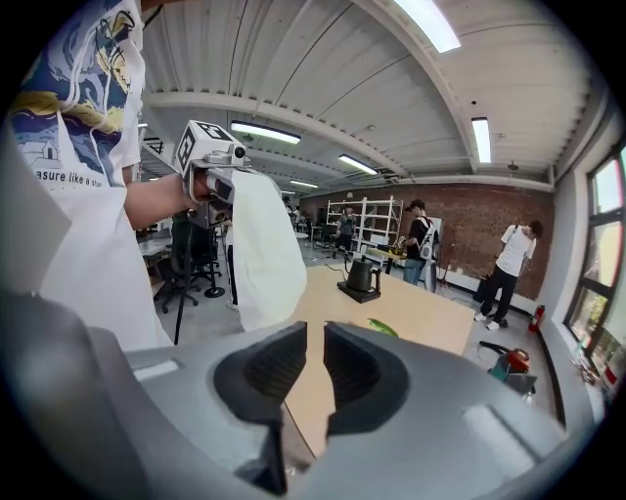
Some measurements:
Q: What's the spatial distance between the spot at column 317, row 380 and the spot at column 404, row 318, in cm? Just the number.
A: 47.0
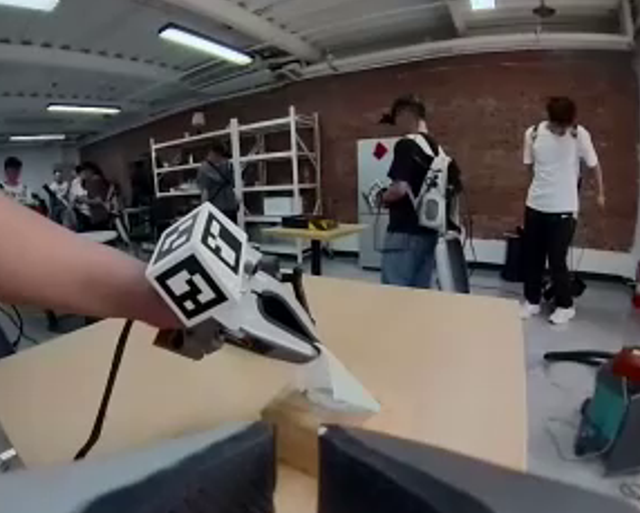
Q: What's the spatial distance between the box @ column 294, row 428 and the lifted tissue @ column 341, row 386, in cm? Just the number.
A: 7.5
